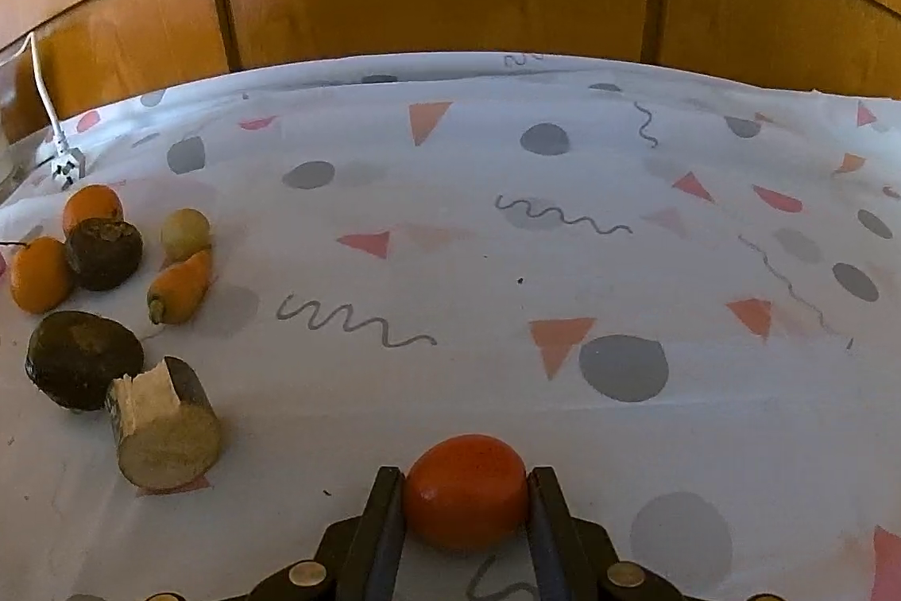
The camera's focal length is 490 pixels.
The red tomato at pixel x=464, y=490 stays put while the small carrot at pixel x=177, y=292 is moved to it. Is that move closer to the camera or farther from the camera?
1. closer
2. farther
1.
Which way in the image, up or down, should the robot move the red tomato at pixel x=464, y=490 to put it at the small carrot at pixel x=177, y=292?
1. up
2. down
1.
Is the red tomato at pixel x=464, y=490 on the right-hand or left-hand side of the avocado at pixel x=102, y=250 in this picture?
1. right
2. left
1.
